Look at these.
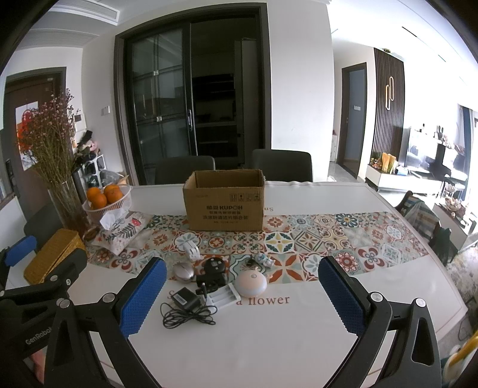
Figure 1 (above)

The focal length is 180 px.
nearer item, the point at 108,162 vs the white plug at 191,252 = the white plug at 191,252
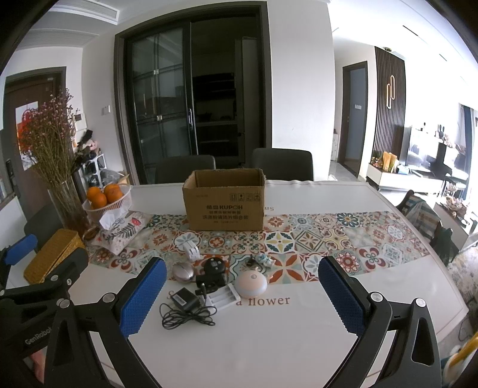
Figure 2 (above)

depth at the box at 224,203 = 0.522 metres
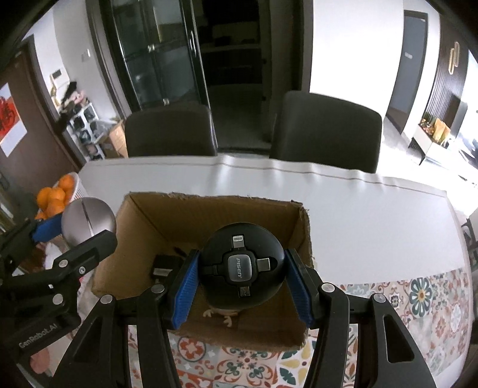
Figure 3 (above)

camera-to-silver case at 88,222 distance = 0.099 metres
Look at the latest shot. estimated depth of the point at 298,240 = 0.206 metres
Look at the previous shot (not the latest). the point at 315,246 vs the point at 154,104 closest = the point at 315,246
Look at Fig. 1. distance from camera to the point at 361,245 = 0.484 metres
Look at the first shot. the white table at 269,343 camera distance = 0.276 metres
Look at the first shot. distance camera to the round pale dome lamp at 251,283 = 0.373 metres
